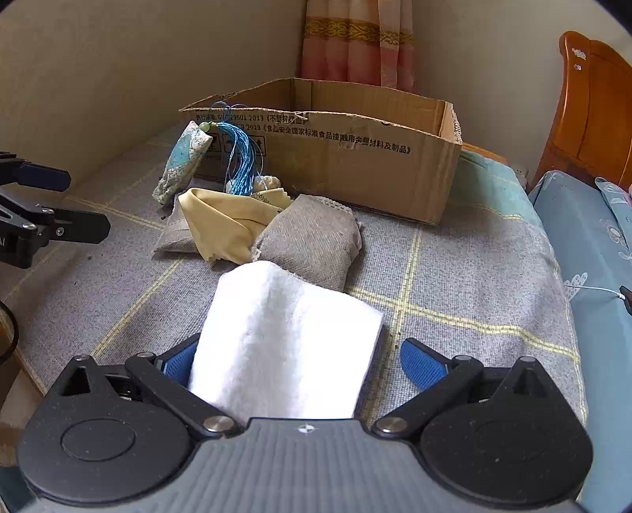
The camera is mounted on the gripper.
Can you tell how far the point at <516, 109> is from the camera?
In this image, the depth of the point at <516, 109> is roughly 32.8 in.
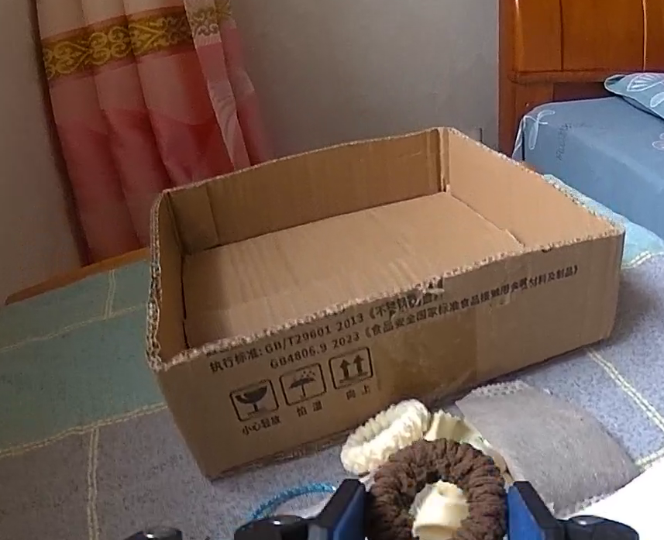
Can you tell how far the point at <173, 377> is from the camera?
In this image, the depth of the point at <173, 377> is roughly 9.5 in.
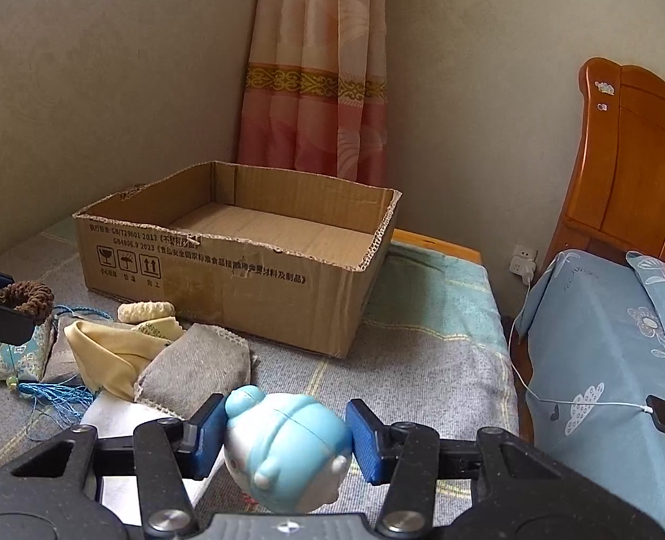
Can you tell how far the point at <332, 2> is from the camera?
In this image, the depth of the point at <332, 2> is roughly 30.7 in.
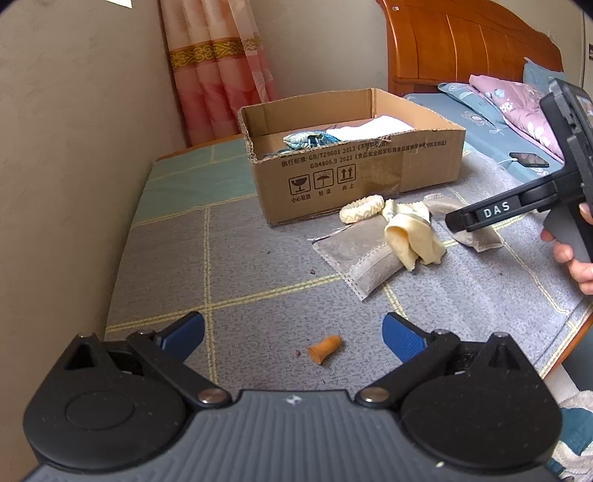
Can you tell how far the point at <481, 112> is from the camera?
In this image, the depth of the point at <481, 112> is roughly 32.3 in.
